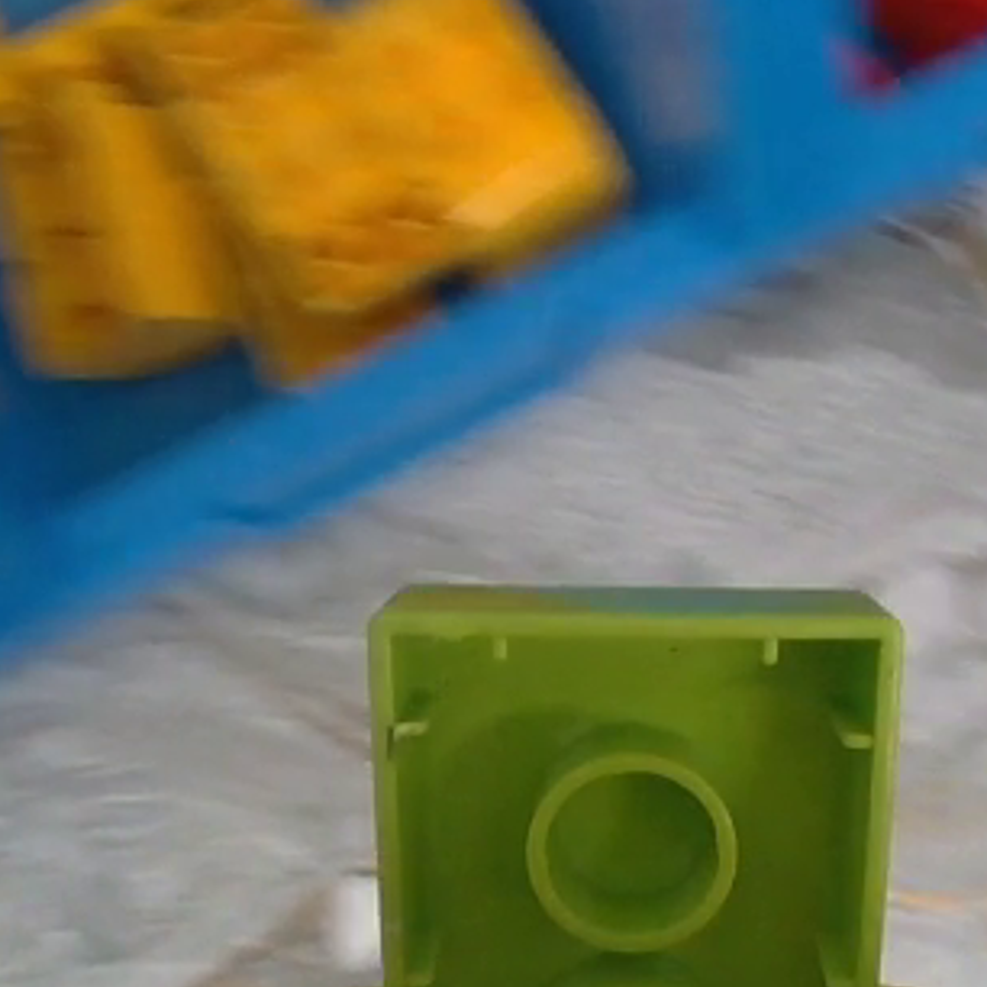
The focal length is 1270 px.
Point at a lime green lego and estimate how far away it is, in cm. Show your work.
Pixel: (637, 785)
Edges: (388, 977), (875, 977)
Apparent size = 875 − 388 = 487 px
Actual size ≈ 3.1 cm
Distance from the camera = focal length × actual size / apparent size = 1270 × 3.1 / 487 = 8.1 cm
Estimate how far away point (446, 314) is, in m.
0.238
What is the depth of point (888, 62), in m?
0.273
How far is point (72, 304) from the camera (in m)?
0.243
